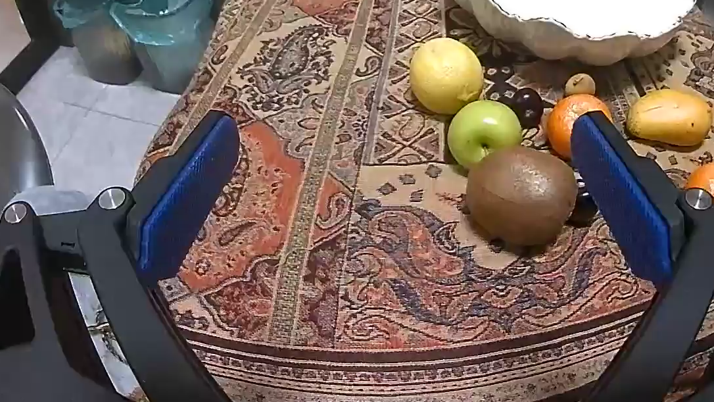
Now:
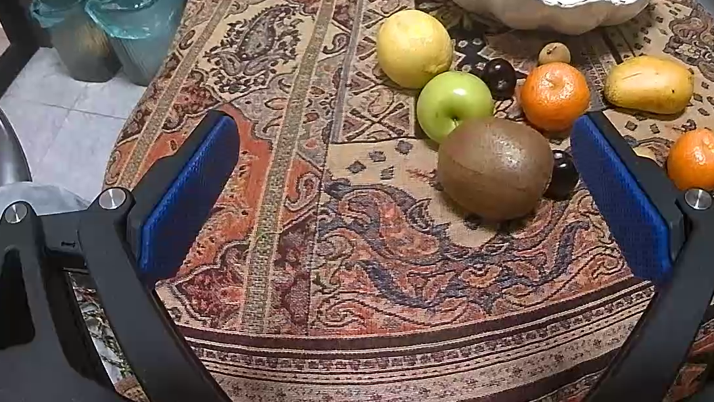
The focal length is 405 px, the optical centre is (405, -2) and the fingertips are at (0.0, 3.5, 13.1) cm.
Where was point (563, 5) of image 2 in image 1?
[591, 38]
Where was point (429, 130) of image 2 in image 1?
[459, 156]
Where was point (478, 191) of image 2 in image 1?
[504, 217]
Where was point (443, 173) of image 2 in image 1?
[471, 198]
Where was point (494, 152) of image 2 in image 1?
[522, 180]
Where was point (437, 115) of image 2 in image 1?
[468, 142]
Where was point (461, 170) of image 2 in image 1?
[488, 196]
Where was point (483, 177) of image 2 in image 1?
[510, 203]
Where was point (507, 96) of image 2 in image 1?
[534, 124]
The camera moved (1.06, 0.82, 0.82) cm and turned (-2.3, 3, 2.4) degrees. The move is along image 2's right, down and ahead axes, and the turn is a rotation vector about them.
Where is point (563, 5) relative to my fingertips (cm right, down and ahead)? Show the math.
Match in image 1: (591, 38)
Lens distortion: too large to triangulate
Depth: about 29.1 cm
Right of the camera: about 12.0 cm
Down from the camera: about 0.6 cm
From the fingertips = (right, down, depth) - fingertips = (12.0, 0.6, 29.1) - (0.0, 3.5, 13.1) = (12.0, -2.9, 16.0) cm
Between the fingers? no
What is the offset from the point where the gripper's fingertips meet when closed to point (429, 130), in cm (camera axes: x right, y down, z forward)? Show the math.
Match in image 1: (459, 156)
Lens distortion: too large to triangulate
Depth: about 23.7 cm
Right of the camera: about 1.5 cm
Down from the camera: about 8.0 cm
From the fingertips = (right, down, depth) - fingertips = (1.5, 8.0, 23.7) - (0.0, 3.5, 13.1) = (1.5, 4.5, 10.6) cm
Between the fingers? no
